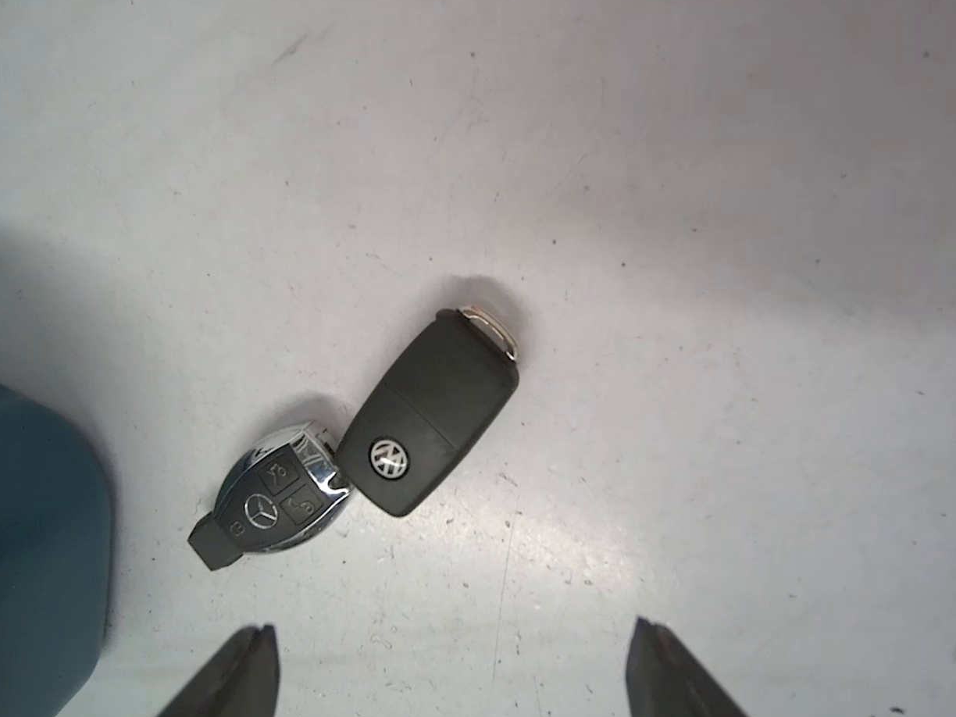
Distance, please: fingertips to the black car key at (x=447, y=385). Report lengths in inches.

About 2.9 inches

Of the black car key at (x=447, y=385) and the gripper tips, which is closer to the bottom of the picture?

The gripper tips

